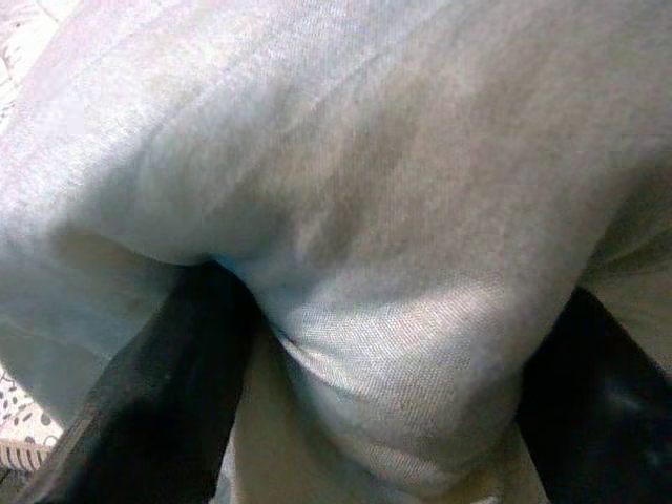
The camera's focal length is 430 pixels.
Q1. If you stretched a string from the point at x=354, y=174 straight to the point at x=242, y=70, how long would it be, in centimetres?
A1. 1.9 cm

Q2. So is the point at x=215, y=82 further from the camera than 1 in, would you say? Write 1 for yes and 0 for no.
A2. 1

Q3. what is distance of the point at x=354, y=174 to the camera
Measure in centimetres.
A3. 5.3 cm

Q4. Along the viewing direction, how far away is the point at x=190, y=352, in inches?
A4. 2.4 in

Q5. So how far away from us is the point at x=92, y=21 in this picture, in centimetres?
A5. 7.8 cm

